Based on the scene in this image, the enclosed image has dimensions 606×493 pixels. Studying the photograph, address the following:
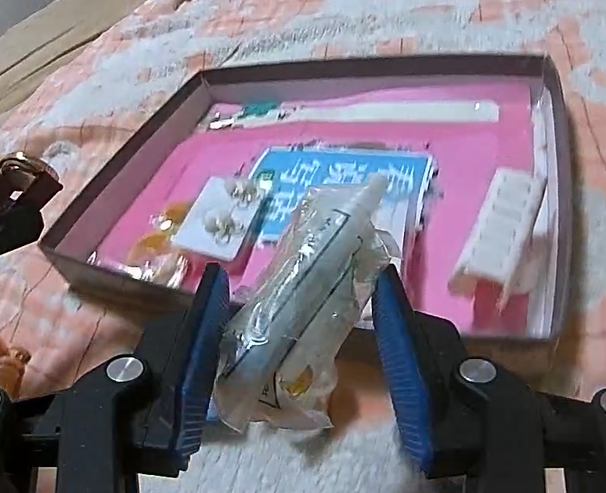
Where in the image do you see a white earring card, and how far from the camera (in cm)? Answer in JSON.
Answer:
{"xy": [223, 221], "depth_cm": 28.6}

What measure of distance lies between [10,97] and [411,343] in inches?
33.39

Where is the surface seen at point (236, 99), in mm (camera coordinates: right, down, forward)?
(-60, -131, 418)

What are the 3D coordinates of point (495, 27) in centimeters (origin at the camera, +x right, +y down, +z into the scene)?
(19.0, -20.5, 40.5)

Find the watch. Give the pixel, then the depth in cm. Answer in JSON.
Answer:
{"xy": [19, 178], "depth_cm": 21.1}

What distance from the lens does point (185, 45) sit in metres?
0.57

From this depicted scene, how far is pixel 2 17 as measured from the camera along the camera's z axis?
1.99 m

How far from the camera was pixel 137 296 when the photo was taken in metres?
0.26

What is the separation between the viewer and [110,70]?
23.72 inches

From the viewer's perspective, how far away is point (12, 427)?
0.225 feet

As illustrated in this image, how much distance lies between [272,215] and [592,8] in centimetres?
39.4

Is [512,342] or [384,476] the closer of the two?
[512,342]

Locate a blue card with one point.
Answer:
(344, 178)

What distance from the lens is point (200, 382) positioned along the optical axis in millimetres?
91

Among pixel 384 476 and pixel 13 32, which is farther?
pixel 13 32

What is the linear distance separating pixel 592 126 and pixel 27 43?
1236 millimetres

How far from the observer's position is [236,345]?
0.393ft

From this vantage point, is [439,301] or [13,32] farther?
[13,32]

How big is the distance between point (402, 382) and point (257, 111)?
34.6 cm

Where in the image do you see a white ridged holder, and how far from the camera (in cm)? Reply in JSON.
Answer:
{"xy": [501, 233], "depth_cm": 20.0}

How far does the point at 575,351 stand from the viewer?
0.19m
